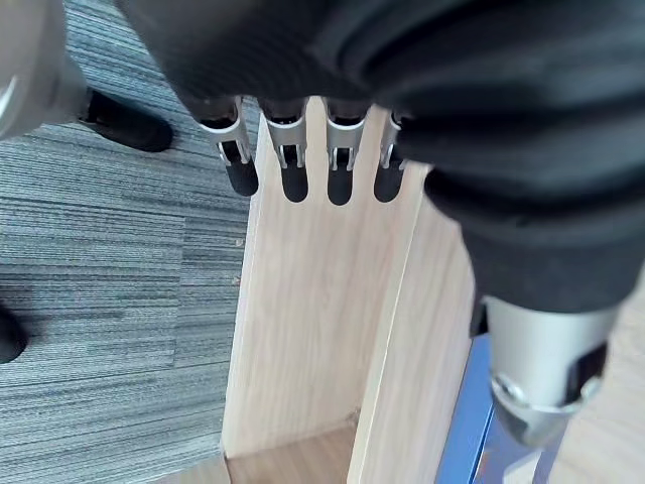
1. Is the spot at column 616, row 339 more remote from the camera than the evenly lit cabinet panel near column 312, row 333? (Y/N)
N.
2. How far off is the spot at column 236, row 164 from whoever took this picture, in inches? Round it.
It's roughly 6in from the lens.
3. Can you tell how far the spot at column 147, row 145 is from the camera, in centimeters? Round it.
Looks like 50cm.
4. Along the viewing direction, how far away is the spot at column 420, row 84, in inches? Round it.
Approximately 2in.
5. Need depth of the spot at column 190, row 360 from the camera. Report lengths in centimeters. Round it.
About 64cm.
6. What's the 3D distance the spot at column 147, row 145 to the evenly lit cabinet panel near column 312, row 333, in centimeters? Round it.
roughly 48cm
